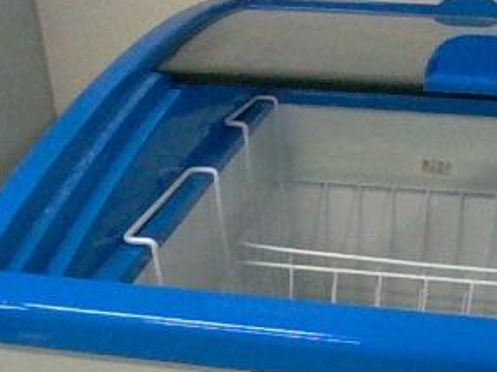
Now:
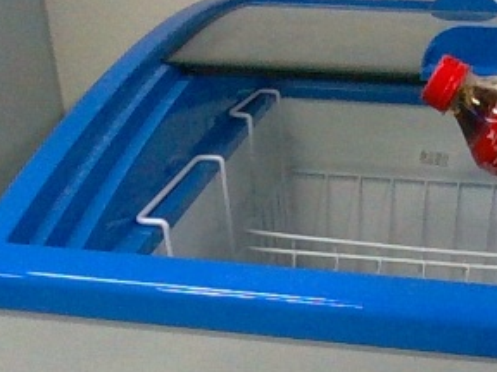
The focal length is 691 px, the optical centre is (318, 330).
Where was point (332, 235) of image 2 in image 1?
[330, 247]
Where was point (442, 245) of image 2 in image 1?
[444, 259]
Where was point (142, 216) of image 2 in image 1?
[130, 234]
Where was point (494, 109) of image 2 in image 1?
moved
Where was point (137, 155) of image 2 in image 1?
[124, 170]
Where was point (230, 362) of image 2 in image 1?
out of view
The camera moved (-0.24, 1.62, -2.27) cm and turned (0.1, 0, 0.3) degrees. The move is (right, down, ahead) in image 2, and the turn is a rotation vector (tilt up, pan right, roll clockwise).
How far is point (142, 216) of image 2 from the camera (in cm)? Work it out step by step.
In image 1: (130, 234)
Lens distortion: small
Without the rotation = (130, 234) rotated by (-0.1, 0, -0.3) degrees = (130, 236)
Parallax in y = 236 - 216 = 20 px
Pixels from centre = 236 - 330 = -94 px
Depth = (focal length × move down - pixels from centre × move ahead) / parallax = (691 × 1.62 - (-94) × (-2.27)) / 20 = (1119.42 - 213.38) / 20 = 906.04 / 20 = 45.3 cm
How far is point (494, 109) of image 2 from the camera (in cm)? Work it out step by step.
In image 1: it moved, so can't triangulate
Depth by eye ≈ 38.1 cm
